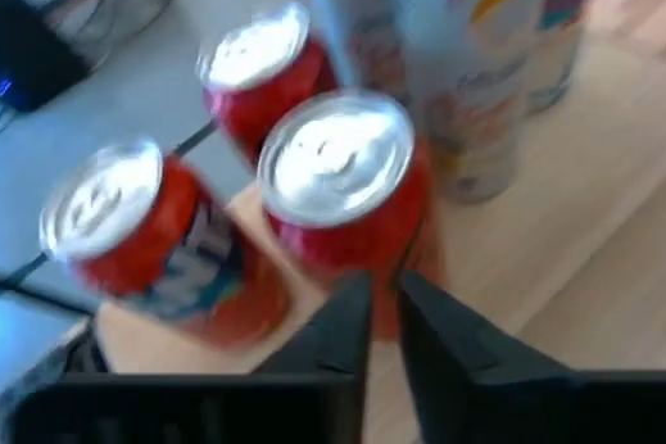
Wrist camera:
Q1. A point further along the ray from the red cola can seen at column 345, row 173 past the pale silver can seen at column 467, row 21 lies on which side of the pale silver can seen at column 467, row 21, left or right?
A1. Right

Q2. Leave the leftmost of the two items and take the other. Which one gets taken, the pale silver can seen at column 467, row 21 or the red cola can seen at column 345, row 173?
A2. The pale silver can

